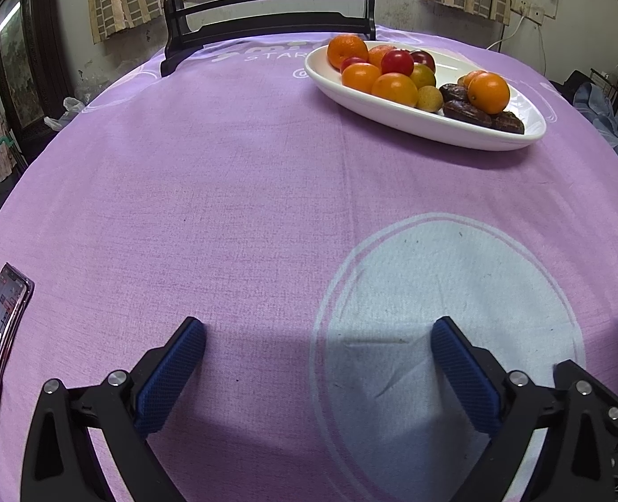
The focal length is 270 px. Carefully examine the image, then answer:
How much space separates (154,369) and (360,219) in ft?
0.396

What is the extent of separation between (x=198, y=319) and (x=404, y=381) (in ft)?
0.311

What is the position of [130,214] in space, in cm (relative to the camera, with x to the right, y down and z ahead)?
(-12.0, -2.3, 15.4)

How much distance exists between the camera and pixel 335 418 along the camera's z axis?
9.1 centimetres

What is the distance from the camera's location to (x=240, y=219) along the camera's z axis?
0.486ft

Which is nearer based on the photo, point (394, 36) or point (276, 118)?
point (276, 118)

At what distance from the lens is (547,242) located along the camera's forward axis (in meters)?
0.132

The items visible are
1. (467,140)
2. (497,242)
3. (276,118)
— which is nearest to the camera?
(497,242)

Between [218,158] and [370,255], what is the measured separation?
12.8 cm

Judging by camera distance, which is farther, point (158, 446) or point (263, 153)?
point (263, 153)

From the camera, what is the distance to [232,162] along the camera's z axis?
17.7 cm

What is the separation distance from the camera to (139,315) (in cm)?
11.7

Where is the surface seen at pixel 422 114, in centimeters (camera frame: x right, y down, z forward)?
(7.1, -8.6, 14.6)

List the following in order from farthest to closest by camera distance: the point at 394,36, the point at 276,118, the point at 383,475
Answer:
the point at 394,36 → the point at 276,118 → the point at 383,475

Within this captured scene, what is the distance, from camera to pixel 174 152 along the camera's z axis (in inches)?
7.49

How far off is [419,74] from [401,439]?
0.872 feet

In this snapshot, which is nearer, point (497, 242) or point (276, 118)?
point (497, 242)

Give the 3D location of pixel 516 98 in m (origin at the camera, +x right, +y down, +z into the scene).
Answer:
(0.243, -0.178, 0.213)

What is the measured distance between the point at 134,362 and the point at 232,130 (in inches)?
7.15

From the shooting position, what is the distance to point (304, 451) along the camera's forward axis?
84 mm

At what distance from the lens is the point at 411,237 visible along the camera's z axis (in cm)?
13.8

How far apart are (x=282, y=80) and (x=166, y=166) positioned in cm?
16.9

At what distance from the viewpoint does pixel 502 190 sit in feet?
0.520
